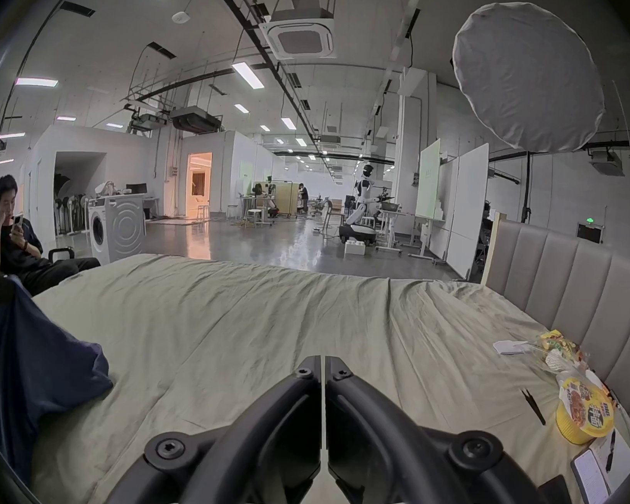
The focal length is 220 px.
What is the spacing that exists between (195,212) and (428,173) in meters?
6.934

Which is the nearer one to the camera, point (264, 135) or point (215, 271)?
point (215, 271)

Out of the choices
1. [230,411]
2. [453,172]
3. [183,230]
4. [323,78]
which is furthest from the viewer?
[323,78]

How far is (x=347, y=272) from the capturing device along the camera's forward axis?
2.669 meters

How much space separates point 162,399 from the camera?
0.250m

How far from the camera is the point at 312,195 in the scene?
7274 mm

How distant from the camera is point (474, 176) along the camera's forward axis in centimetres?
223.3

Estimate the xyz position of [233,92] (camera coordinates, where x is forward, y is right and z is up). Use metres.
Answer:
(5.715, -2.706, 5.281)

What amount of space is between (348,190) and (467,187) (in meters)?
4.927

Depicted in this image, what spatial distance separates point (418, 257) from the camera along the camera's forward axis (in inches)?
140.71

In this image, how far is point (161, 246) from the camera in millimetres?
3409

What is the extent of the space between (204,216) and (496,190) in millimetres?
10819

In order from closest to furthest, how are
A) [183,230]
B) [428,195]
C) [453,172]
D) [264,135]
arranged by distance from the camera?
[453,172]
[428,195]
[183,230]
[264,135]

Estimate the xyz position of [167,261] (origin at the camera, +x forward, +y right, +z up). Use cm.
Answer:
(93.2, -73.5, -3.8)

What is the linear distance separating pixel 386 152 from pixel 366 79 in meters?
2.600

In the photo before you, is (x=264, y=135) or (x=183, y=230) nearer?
(x=183, y=230)

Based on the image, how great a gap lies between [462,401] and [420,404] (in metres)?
0.091

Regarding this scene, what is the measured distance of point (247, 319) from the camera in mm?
541

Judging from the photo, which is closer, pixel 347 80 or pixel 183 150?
pixel 347 80

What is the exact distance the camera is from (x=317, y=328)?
0.530m

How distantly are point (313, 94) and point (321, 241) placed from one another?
536.3cm

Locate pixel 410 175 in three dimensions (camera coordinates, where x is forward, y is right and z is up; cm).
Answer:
(526.9, 250.0, 207.9)

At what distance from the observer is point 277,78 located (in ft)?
12.858
